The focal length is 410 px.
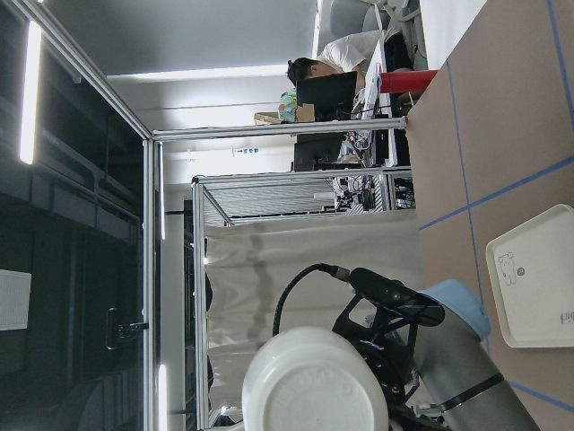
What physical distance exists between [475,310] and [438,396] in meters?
0.11

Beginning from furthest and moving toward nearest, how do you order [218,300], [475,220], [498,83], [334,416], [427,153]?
[218,300], [427,153], [475,220], [498,83], [334,416]

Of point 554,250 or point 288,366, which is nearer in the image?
point 288,366

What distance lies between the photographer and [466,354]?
0.45 metres

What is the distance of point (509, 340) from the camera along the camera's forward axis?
2.793 ft

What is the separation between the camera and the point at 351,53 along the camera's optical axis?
2.64 metres

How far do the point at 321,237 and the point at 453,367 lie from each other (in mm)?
1547

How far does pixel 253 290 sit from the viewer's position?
1.98m

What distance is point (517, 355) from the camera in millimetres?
843

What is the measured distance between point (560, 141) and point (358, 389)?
1.927ft

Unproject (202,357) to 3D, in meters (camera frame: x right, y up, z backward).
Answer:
(-0.393, -0.657, -1.898)

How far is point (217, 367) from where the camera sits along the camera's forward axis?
6.304 feet

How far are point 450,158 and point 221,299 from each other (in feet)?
4.17

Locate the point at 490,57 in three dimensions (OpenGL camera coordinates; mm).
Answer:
(428, 331, -877)

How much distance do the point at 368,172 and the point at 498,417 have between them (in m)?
1.75

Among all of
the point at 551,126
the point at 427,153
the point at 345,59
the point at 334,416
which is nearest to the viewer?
the point at 334,416

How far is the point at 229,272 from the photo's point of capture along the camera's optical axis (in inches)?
78.47

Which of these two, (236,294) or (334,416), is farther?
(236,294)

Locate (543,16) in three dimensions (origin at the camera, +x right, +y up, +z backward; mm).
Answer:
(430, 332, -692)

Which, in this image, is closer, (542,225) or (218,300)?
(542,225)

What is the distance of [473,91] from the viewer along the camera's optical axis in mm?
964

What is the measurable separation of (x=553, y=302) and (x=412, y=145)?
81.8 centimetres

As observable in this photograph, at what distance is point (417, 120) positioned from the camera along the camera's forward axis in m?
1.36
